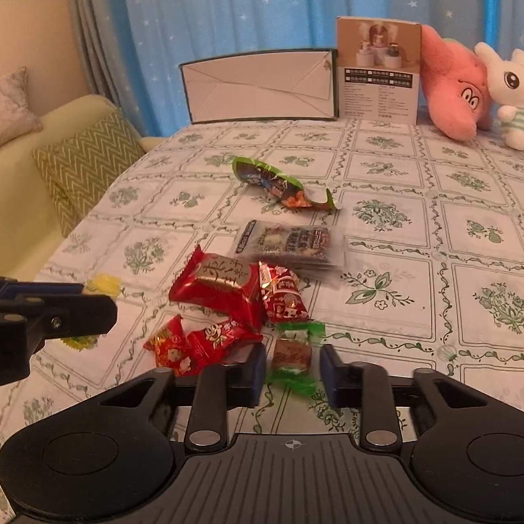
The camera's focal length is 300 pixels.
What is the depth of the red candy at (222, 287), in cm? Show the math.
Physical span ≈ 3.5 cm
Opposite edges: (214, 310), (233, 258)
Span in pixels = √((233 − 214)² + (310 − 258)²) = 55 px
Depth = focal length × physical span ÷ span in pixels = 300 × 3.5 ÷ 55 = 19.1 cm
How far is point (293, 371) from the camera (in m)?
0.149
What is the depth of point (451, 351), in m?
0.164
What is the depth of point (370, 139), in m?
0.378
